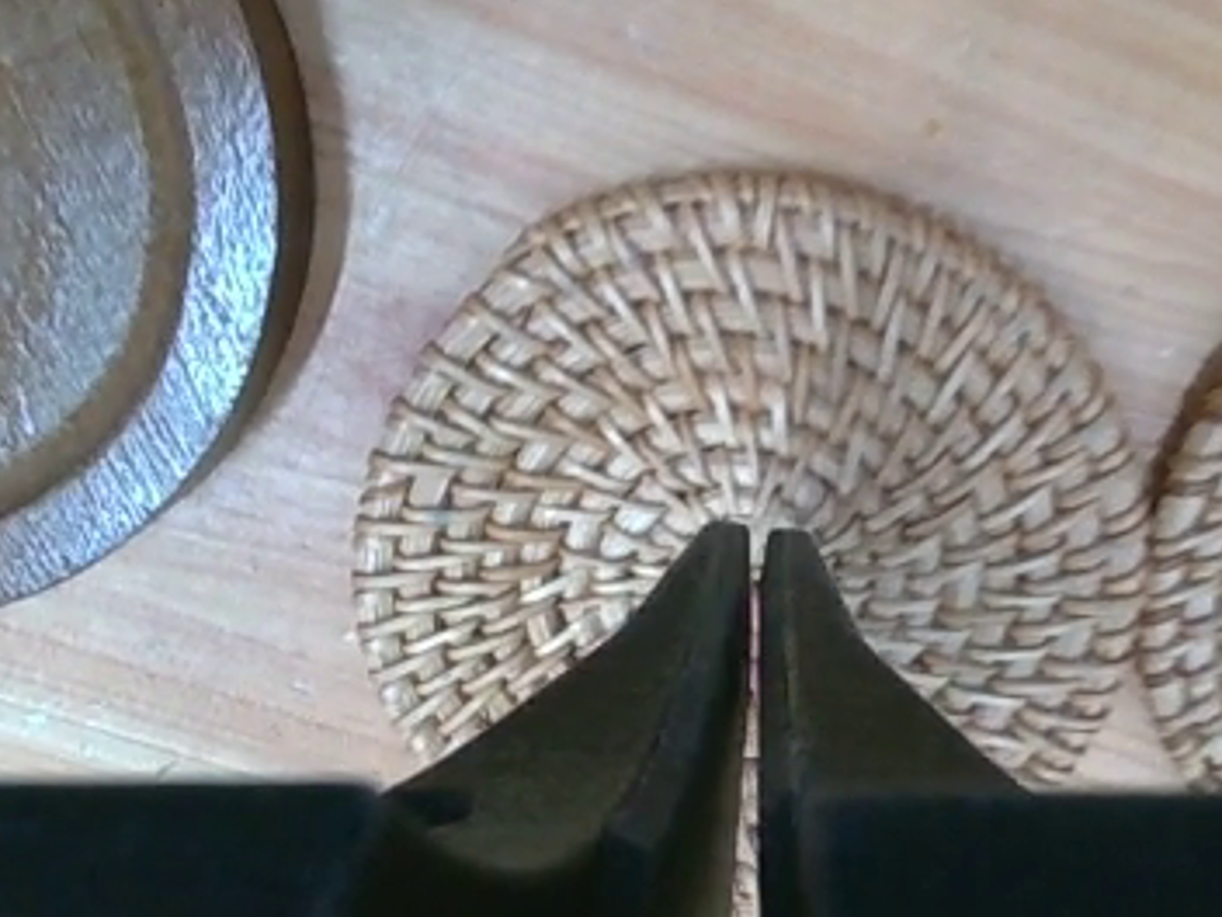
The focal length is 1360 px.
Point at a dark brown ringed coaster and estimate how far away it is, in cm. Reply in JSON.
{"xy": [8, 196], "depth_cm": 14.9}
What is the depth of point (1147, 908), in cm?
3.2
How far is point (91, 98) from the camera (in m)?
0.147
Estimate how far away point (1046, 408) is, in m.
0.164
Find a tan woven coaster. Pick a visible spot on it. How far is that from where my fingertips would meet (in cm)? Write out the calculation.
Where the fingertips would meet: pixel (754, 564), depth ≈ 14.9 cm
Tan woven coaster: pixel (772, 352), depth ≈ 16.0 cm
Ahead = object depth − fingertip depth = 16.0 − 14.9 = 1.1 cm
Right of the fingertips ≈ 0.2 cm
Down from the fingertips ≈ -2.4 cm
Straight-line distance = √(ahead² + right² + down²) = √(1.1² + 0.2² + (-2.4)²) = 2.6 cm
